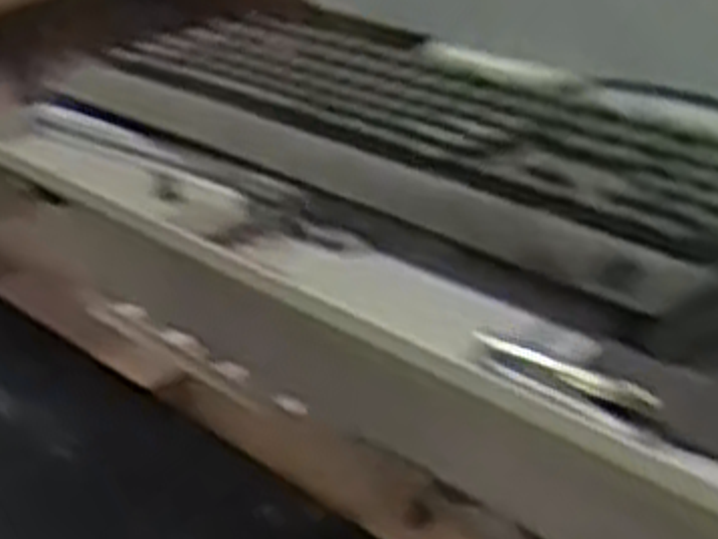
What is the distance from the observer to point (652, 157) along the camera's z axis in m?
0.665

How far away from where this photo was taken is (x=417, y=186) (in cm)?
65.5

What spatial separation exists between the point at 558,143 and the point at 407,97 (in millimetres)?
108

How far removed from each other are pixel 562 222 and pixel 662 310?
62mm

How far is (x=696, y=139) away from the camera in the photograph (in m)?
0.687

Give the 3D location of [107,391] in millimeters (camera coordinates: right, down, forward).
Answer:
(-162, 79, 947)

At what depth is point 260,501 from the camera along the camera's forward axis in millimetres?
865

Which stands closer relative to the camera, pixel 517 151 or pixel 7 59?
pixel 517 151

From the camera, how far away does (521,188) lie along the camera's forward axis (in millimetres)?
639

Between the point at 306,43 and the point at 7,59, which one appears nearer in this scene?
the point at 306,43

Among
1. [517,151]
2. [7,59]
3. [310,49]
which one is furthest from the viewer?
[7,59]

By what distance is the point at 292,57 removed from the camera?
84.1cm

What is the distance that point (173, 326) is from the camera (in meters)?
2.013

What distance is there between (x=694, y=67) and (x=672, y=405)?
292 mm

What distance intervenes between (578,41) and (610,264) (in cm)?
24.3

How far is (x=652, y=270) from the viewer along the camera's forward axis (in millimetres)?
579

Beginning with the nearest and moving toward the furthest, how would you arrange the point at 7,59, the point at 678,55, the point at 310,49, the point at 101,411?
the point at 678,55
the point at 310,49
the point at 101,411
the point at 7,59

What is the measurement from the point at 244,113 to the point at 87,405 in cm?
26.5

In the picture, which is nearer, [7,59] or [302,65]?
[302,65]

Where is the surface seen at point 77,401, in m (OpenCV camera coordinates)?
(-0.181, 0.085, 0.943)

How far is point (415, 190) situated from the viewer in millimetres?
657

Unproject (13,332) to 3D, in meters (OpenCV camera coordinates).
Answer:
(-0.240, 0.044, 1.013)

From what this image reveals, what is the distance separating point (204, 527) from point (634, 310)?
35.4 cm
